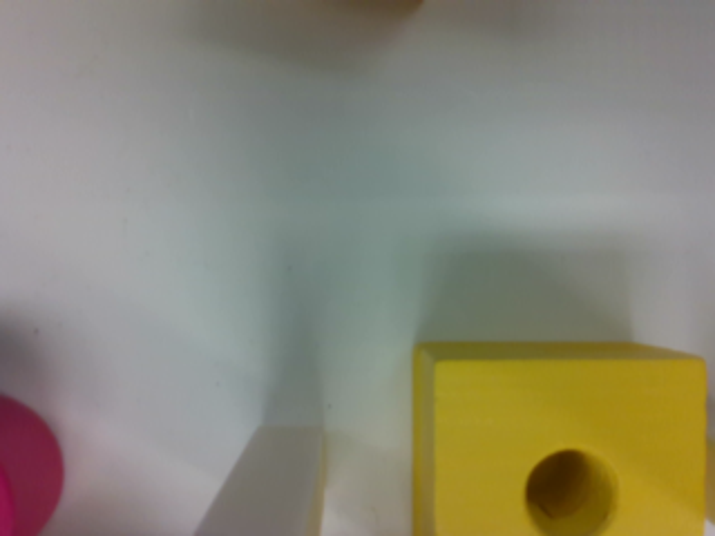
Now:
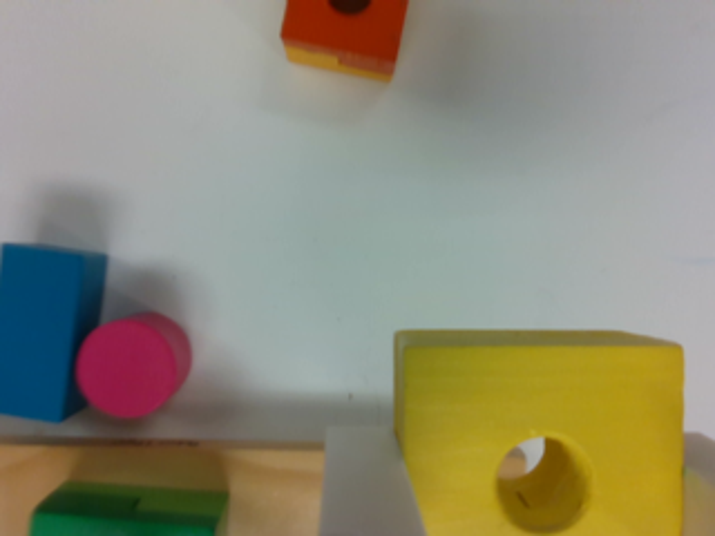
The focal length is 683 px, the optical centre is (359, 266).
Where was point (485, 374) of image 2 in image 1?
moved
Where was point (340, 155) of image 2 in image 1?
[334, 125]
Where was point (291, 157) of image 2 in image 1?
[249, 126]
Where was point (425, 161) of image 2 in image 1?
[479, 140]
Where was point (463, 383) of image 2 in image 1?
moved
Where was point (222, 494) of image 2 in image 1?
out of view
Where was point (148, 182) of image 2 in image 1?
out of view
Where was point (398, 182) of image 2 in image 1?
[433, 173]
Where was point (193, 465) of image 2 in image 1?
out of view
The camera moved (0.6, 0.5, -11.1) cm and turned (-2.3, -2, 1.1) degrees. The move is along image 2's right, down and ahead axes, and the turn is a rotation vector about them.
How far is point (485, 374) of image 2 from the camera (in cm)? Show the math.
Match in image 1: it moved, so can't triangulate
Depth ≈ 11.5 cm
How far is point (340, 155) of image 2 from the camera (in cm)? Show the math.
Match in image 1: (334, 125)
Lens distortion: small
With the camera's turn undone = (334, 125) rotated by (2.3, 2, -1.1) degrees = (355, 97)
Disparity in y = 97 - 155 = -58 px
Pixels from centre = 97 - 266 = -169 px
Depth = (focal length × move down - pixels from centre × move ahead) / disparity = (683 × 0.5 - (-169) × (-11.1)) / (-58) = (341.5 - 1875.9) / (-58) = -1534.4 / (-58) = 26.5 cm
